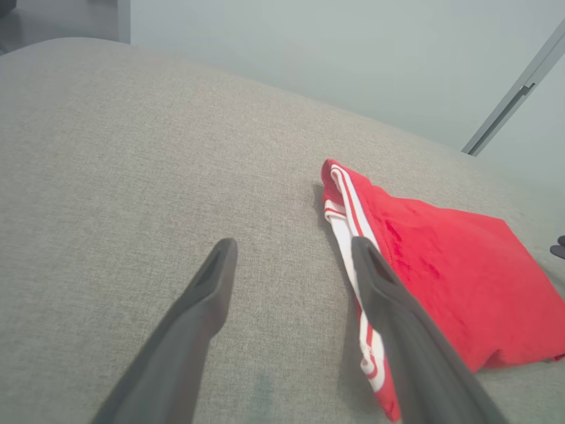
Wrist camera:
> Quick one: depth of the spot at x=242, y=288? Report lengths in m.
0.193m.
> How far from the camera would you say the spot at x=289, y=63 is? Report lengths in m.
0.684m.
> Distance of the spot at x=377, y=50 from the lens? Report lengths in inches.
25.9in.
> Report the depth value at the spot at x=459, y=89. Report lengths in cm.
71.9cm.
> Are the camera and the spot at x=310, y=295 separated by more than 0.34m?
No.
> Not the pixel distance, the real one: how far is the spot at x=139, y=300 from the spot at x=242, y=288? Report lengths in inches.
2.4in.
